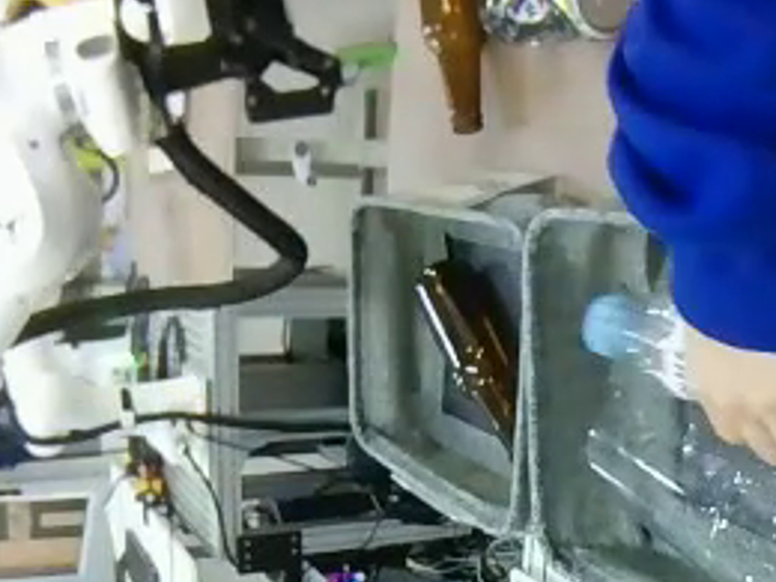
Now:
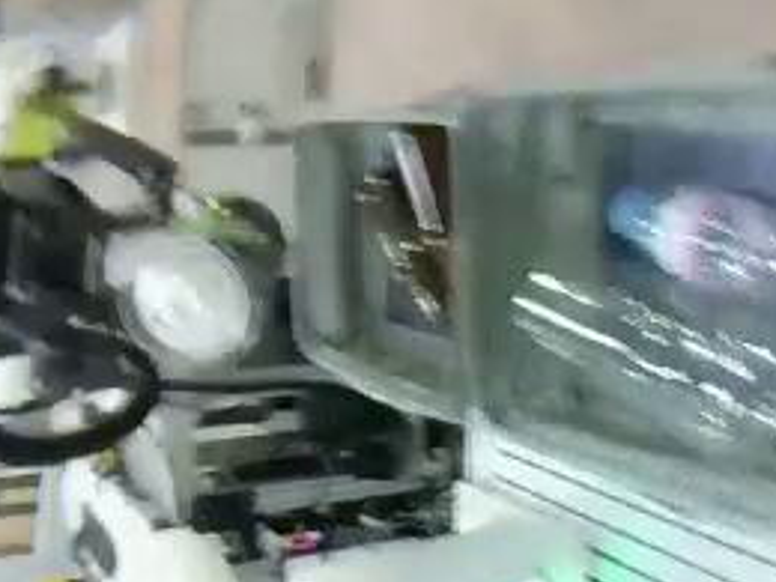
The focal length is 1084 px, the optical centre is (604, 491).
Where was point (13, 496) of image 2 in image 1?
[56, 520]
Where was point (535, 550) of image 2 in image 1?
out of view
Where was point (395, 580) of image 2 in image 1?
out of view
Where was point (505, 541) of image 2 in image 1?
out of view
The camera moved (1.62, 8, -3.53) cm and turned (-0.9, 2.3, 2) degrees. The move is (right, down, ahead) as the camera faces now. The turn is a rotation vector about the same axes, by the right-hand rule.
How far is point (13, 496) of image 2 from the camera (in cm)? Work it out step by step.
Same point in image 1: (56, 520)
Lens distortion: too large to triangulate
Estimated depth ≈ 298.3 cm
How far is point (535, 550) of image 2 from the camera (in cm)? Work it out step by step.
Same point in image 1: out of view, so can't triangulate
Estimated depth ≈ 108.5 cm
